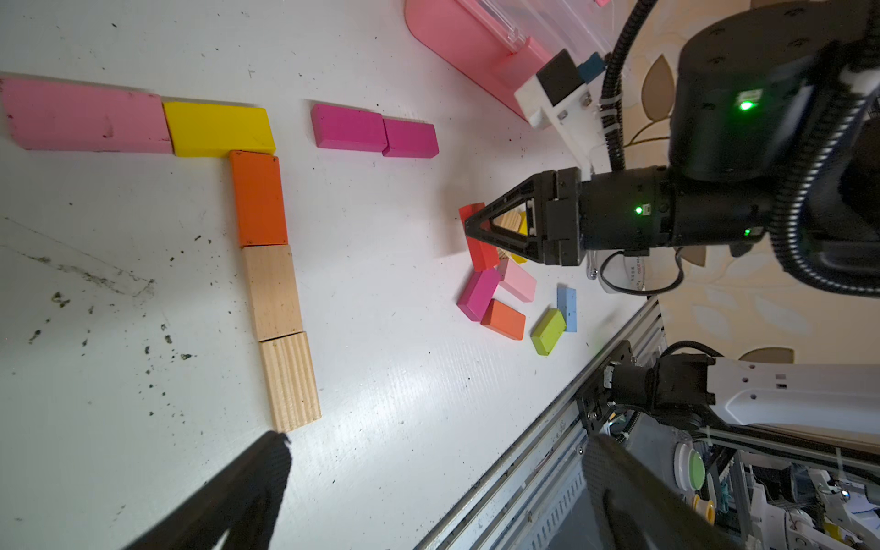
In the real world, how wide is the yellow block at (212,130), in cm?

Looks like 3.2 centimeters.

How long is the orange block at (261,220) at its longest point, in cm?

I'd say 6.0 centimeters.

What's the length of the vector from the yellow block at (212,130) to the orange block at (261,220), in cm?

About 5.9 centimeters apart.

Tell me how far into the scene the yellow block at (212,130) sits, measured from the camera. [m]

0.198 meters from the camera.

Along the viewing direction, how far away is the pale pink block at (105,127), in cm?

About 16.7 centimeters from the camera.

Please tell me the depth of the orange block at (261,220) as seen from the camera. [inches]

Estimated at 8.2 inches.

